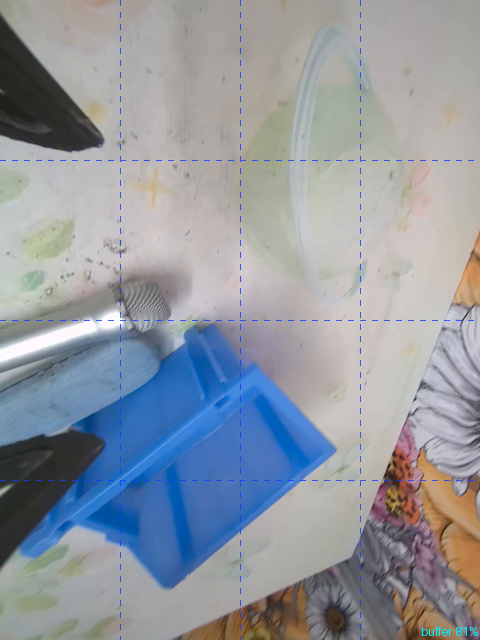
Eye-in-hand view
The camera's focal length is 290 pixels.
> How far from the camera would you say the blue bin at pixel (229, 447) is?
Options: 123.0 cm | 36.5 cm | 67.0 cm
36.5 cm
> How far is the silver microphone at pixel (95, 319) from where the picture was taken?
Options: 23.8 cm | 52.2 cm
23.8 cm
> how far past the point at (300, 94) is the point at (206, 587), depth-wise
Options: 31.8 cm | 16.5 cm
31.8 cm
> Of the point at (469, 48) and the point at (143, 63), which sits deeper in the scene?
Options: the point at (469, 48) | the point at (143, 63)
the point at (469, 48)
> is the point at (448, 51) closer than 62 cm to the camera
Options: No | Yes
Yes
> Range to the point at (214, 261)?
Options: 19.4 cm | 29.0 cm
29.0 cm
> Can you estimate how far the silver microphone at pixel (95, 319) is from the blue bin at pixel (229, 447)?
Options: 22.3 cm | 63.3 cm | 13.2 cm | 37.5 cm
22.3 cm
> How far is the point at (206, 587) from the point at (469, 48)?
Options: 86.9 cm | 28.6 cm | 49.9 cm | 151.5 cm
86.9 cm
